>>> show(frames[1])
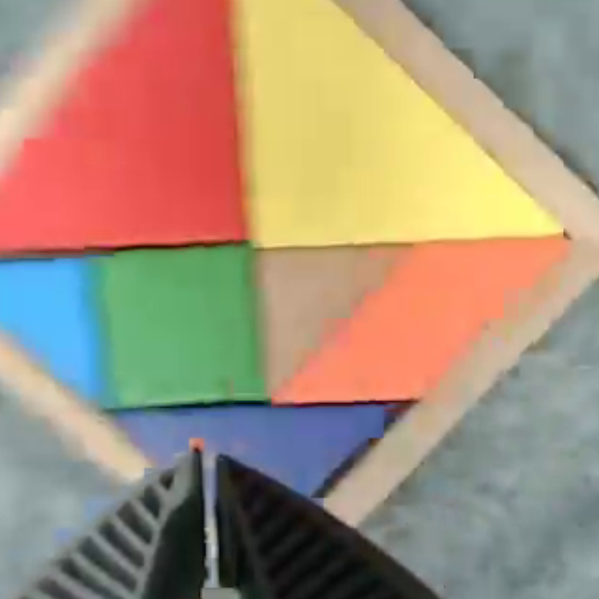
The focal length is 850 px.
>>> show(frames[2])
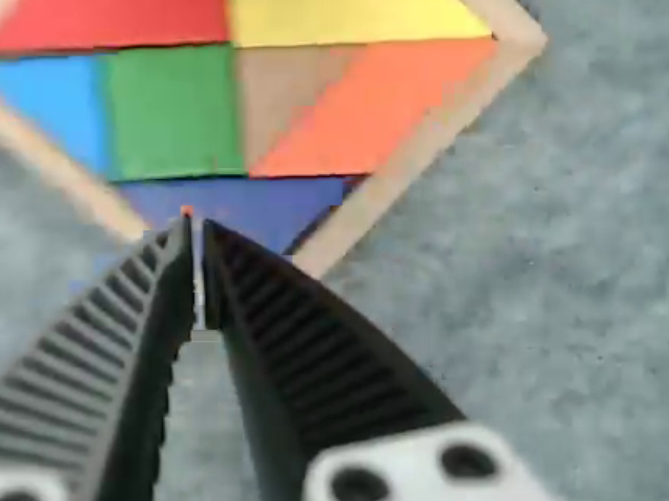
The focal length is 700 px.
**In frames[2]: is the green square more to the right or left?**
Left.

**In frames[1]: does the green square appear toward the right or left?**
Left.

